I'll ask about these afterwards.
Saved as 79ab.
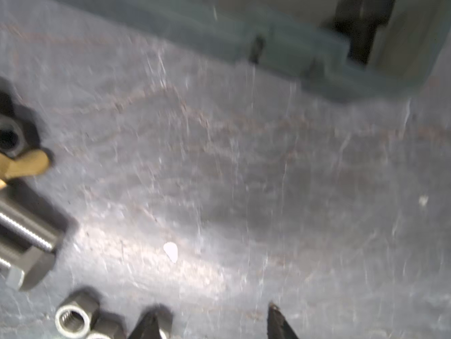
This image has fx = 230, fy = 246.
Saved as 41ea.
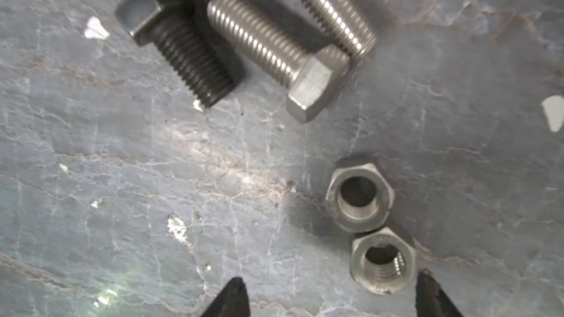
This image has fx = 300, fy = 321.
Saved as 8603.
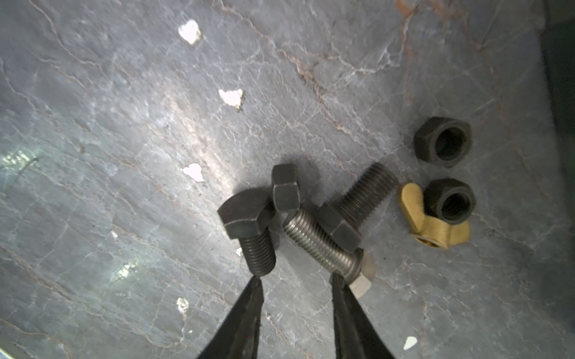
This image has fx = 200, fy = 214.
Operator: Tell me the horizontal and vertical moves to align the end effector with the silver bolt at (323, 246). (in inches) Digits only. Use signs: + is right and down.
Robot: (0.4, -0.5)
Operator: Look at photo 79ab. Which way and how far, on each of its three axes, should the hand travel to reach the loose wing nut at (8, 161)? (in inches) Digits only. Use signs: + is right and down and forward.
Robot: (-4.8, -1.8, 2.6)
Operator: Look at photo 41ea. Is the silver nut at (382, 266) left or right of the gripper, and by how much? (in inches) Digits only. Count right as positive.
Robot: 0.8
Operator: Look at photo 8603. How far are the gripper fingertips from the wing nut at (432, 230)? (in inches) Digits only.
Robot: 2.8
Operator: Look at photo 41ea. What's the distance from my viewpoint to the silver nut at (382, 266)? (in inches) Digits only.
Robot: 4.8
